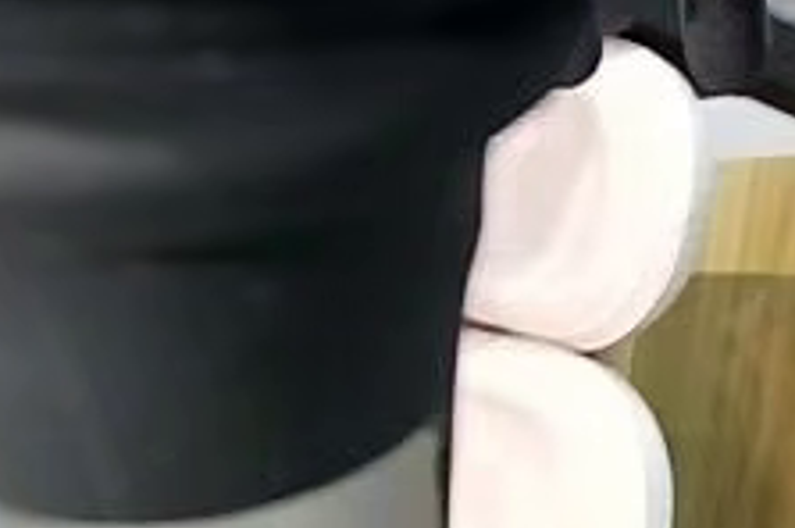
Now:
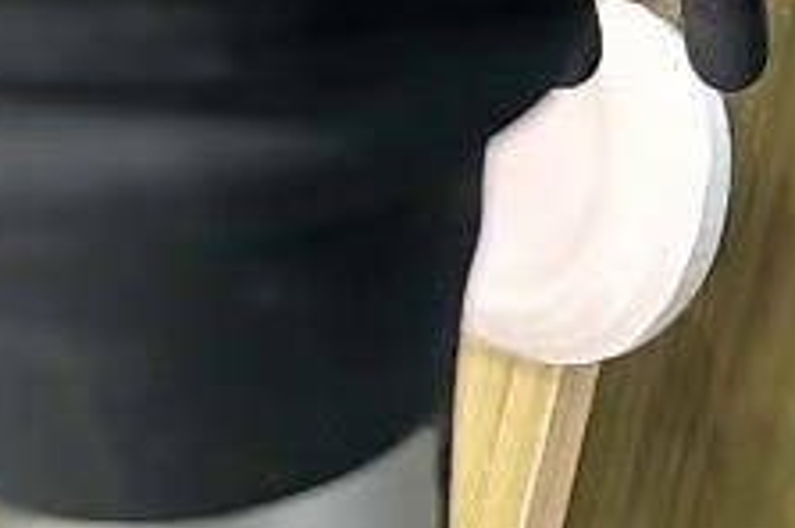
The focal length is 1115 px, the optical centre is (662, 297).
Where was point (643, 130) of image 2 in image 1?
[600, 450]
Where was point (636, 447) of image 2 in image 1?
out of view
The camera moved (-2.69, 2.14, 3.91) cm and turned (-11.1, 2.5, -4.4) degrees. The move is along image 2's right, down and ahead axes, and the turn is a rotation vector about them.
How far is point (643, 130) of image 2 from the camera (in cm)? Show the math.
Same point in image 1: (600, 450)
Lens distortion: small
Without the rotation = (600, 450) rotated by (11.1, -2.5, 4.4) degrees = (548, 226)
Disparity in y = 226 − 130 = 96 px
Pixels from centre = 226 − 297 = -71 px
Depth = (focal length × move down − pixels from centre × move ahead) / disparity = (1115 × 2.14 − (-71) × 3.91) / 96 = (2386.1 − (-277.61)) / 96 = 2663.71 / 96 = 27.7 cm
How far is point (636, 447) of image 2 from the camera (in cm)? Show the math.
Same point in image 1: out of view, so can't triangulate
Estimated depth ≈ 50.4 cm
